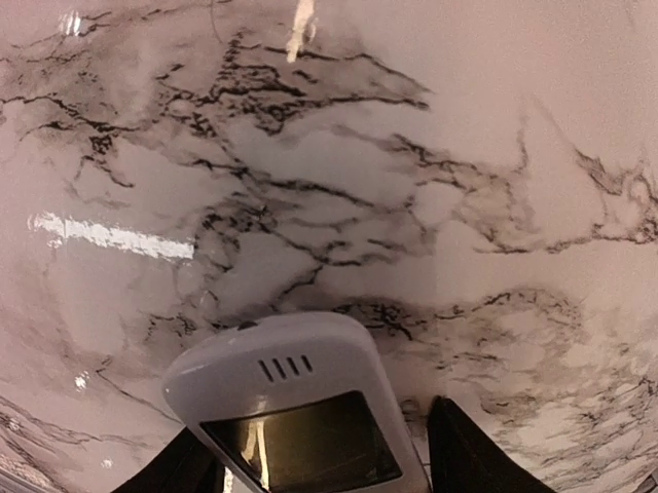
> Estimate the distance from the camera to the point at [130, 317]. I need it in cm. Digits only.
7.9
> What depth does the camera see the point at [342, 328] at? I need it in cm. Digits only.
6.1
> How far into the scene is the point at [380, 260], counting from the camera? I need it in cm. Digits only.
7.5
